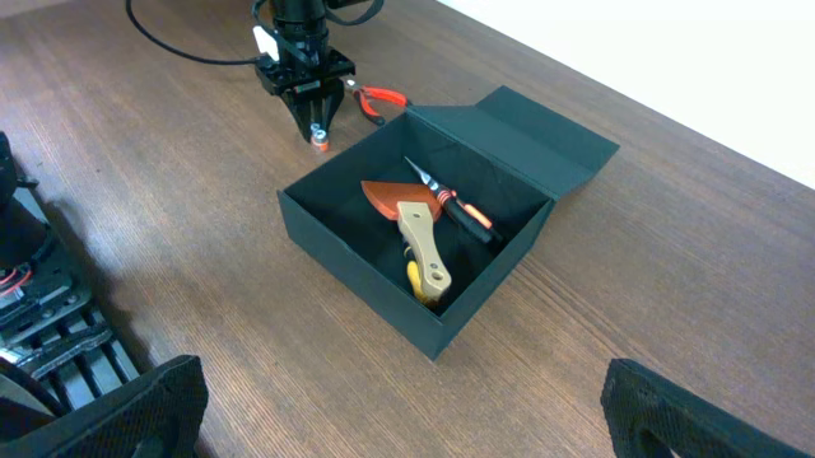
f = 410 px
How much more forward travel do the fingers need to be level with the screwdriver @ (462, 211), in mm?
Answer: 342mm.
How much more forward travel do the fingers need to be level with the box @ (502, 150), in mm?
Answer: 386mm.
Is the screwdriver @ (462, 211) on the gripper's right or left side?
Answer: Right.
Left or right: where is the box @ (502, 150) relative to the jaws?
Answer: Right.
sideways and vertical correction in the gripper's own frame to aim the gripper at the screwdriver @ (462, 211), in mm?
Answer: 61mm to the right, 99mm down.
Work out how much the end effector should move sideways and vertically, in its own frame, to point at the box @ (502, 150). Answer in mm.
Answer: 108mm to the right, 43mm down.
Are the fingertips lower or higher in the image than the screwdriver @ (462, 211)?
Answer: Lower.
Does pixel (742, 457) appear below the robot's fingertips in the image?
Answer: Yes.
